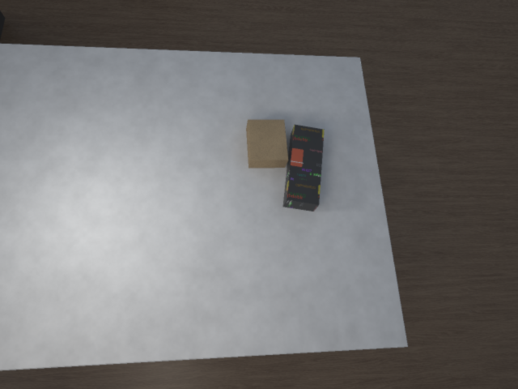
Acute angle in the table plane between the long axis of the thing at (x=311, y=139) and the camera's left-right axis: 83°
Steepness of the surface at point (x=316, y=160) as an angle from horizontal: 0°
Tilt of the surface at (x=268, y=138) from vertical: 90°
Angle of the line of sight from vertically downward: 21°
